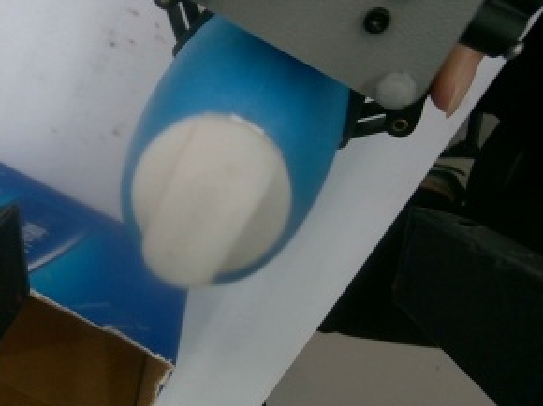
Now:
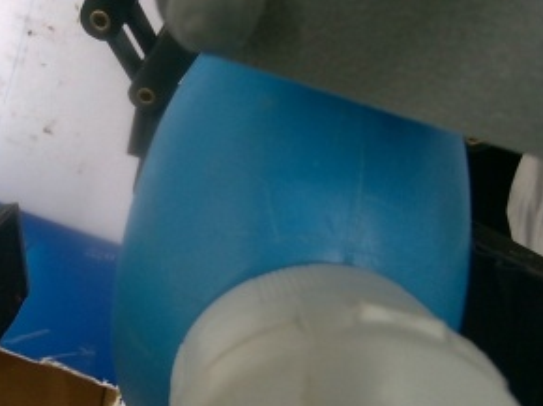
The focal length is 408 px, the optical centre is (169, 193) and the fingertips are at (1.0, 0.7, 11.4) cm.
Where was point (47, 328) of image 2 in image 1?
[108, 301]
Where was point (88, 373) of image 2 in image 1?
[144, 344]
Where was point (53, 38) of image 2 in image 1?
[132, 51]
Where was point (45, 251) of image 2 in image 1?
[101, 241]
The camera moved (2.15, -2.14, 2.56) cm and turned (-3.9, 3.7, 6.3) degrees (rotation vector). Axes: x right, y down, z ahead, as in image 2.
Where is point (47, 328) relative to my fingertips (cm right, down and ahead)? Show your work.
Same point in image 1: (108, 301)
Lens distortion: small
With the camera's turn undone = (108, 301) rotated by (3.9, -3.7, -6.3) degrees = (93, 280)
Disparity in y = 280 − 328 = -48 px
Pixels from centre = 280 − 193 = 87 px
Depth = (focal length × move down − pixels from centre × move ahead) ÷ disparity = (408 × (-2.14) − 87 × 2.56) ÷ (-48) = (-873.12 − 222.72) ÷ (-48) = -1095.84 ÷ (-48) = 22.8 cm
Right of the camera = (x − centre x) × depth ÷ focal length = (47 − 169) × 22.8 ÷ 408 = -6.8 cm
Down from the camera = (y − centre y) × depth ÷ focal length = (328 − 193) × 22.8 ÷ 408 = 7.5 cm
Offset = (right, down, depth) − fingertips = (-6.8, 7.5, 22.8) − (1.0, 0.7, 11.4) = (-7.8, 6.8, 11.4) cm
If I closed now, would that point be between the fingertips? no
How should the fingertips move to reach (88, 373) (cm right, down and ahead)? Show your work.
Same point in image 1: (144, 344)
Lens distortion: small
With the camera's turn undone = (144, 344) rotated by (3.9, -3.7, -6.3) degrees = (133, 317)
Disparity in y = 317 − 373 = -56 px
Pixels from centre = 317 − 193 = 124 px
Depth = (focal length × move down − pixels from centre × move ahead) ÷ disparity = (408 × (-2.14) − 124 × 2.56) ÷ (-56) = (-873.12 − 317.44) ÷ (-56) = -1190.56 ÷ (-56) = 21.3 cm
Right of the camera = (x − centre x) × depth ÷ focal length = (88 − 169) × 21.3 ÷ 408 = -4.2 cm
Down from the camera = (y − centre y) × depth ÷ focal length = (373 − 193) × 21.3 ÷ 408 = 9.4 cm
Offset = (right, down, depth) − fingertips = (-4.2, 9.4, 21.3) − (1.0, 0.7, 11.4) = (-5.2, 8.7, 9.9) cm
If I closed now, would that point be between the fingertips? no
